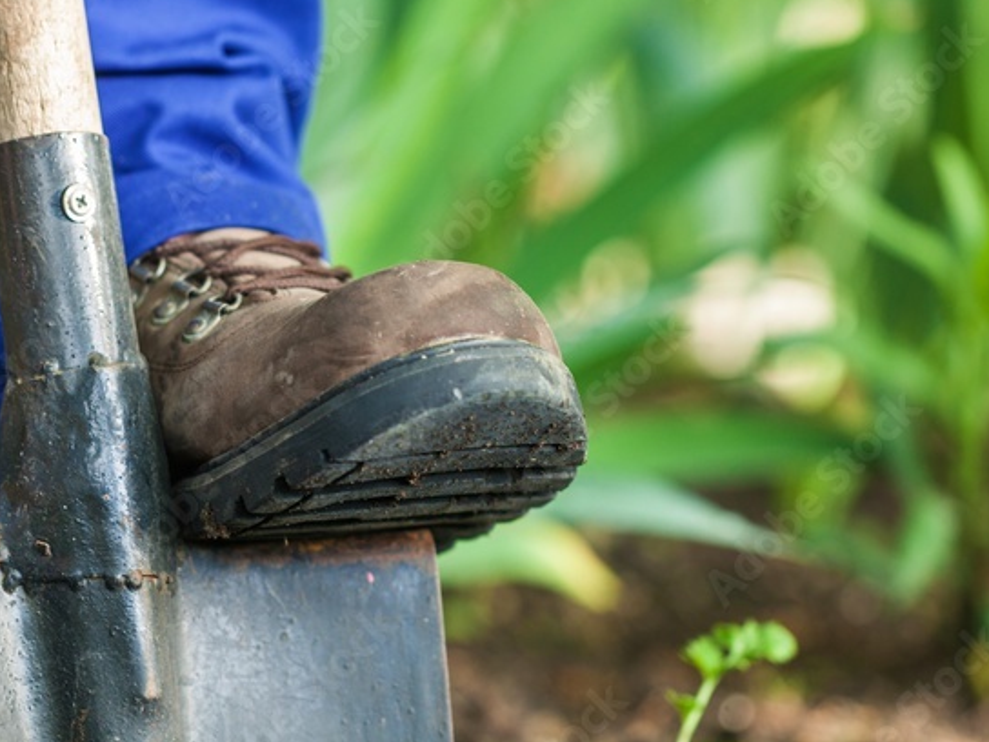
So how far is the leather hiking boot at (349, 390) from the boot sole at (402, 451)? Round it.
3 cm.

